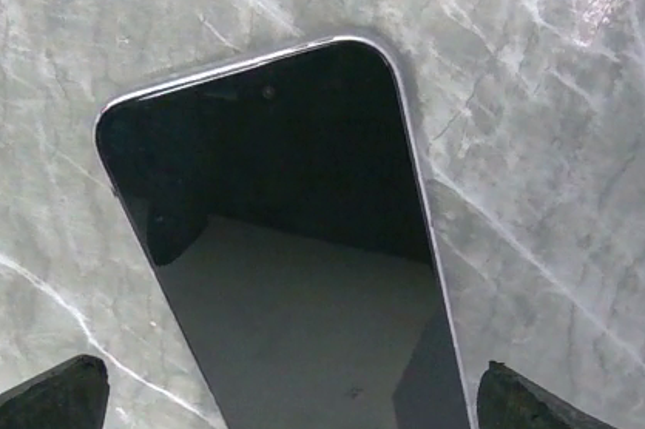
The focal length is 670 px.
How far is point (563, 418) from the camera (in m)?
0.105
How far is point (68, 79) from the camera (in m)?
0.153
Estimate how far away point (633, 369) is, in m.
0.192
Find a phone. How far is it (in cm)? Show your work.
Location: (289, 281)
Edge pixels: (175, 314), (436, 259)
Size in pixels = sqrt((436 - 175)^2 + (314 - 259)^2) = 267 px
Real size: about 6.9 cm
Depth = focal length * real size / size in pixels = 670 * 6.9 / 267 = 17.3 cm
